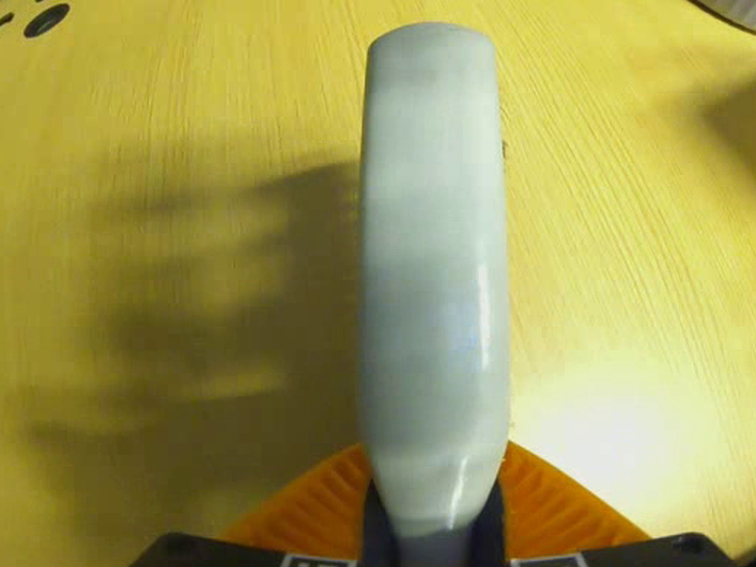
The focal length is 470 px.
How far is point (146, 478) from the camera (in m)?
0.150
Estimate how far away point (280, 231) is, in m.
0.197
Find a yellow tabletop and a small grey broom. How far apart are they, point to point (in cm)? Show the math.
Yellow tabletop: pixel (148, 178), depth ~ 20.4 cm
Small grey broom: pixel (432, 251), depth ~ 9.5 cm
Gap across the image ~ 14.4 cm
Depth gap = 20.4 - 9.5 = 10.9 cm
Distance = sqrt(gap across the image**2 + depth gap**2) = sqrt(14.4**2 + 10.9**2) = 18.1 cm
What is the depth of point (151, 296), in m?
0.181
